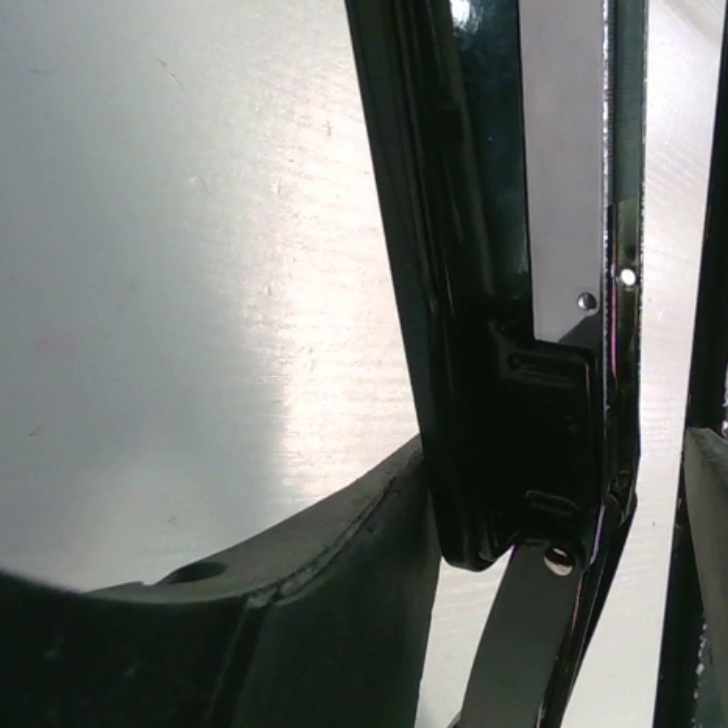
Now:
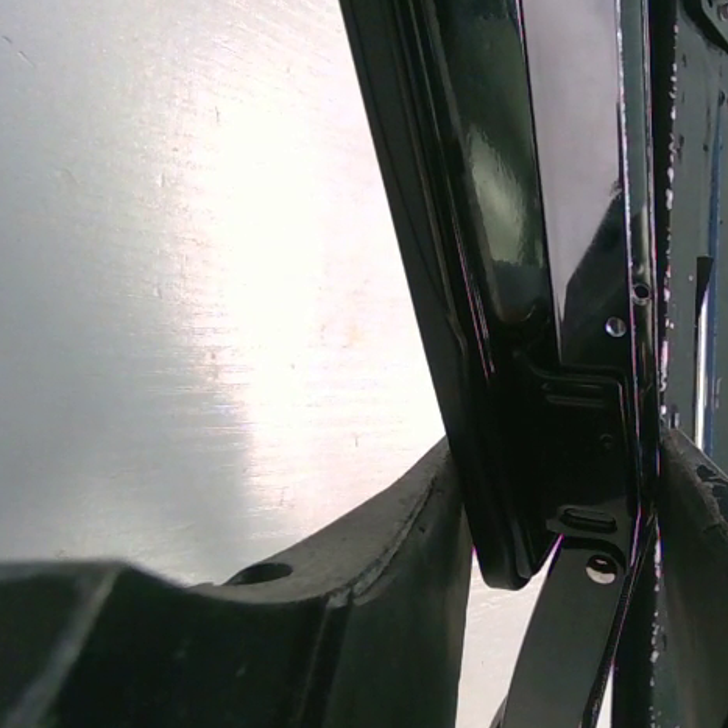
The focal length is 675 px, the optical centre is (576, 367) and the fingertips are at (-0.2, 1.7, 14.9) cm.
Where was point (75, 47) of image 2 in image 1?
[215, 69]
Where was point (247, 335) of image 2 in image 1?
[341, 332]
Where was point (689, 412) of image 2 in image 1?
out of view
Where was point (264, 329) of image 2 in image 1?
[356, 327]
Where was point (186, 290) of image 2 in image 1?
[291, 289]
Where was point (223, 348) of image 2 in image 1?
[320, 343]
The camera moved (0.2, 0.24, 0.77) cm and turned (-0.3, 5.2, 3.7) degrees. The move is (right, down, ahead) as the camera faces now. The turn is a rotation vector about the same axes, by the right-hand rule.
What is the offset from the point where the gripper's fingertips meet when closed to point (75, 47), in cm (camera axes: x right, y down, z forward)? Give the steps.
In image 1: (215, 69)
Lens distortion: small
Corrected for the turn = (215, 69) rotated by (0.3, -5.2, -3.7) degrees = (111, 75)
Shift in x = 111 - 75 = 36 px
Pixels from centre = 111 - 576 = -465 px
Depth = (focal length * move right - pixels from centre * move ahead) / shift = (675 * 0.2 - (-465) * 0.77) / 36 = (135 - (-358.05)) / 36 = 493.05 / 36 = 13.7 cm
Right of the camera ≈ -10.3 cm
Down from the camera ≈ -6.6 cm
From the fingertips = (right, down, depth) - fingertips = (-10.3, -6.6, 13.7) - (-0.2, 1.7, 14.9) = (-10.1, -8.3, -1.2) cm
Would closing now pinch that exact spot? no
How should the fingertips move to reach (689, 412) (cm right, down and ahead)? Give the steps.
In image 1: out of view, so can't triangulate
Estimated depth ≈ 39.3 cm
Right of the camera = (x - centre x) * depth / focal length = (689 - 576) * 39.3 / 675 = 6.6 cm
Down from the camera = (y - centre y) * depth / focal length = (412 - 367) * 39.3 / 675 = 2.6 cm
From the fingertips = (right, down, depth) - fingertips = (6.6, 2.6, 39.3) - (-0.2, 1.7, 14.9) = (6.8, 0.9, 24.4) cm
Would closing now pinch that exact spot? no
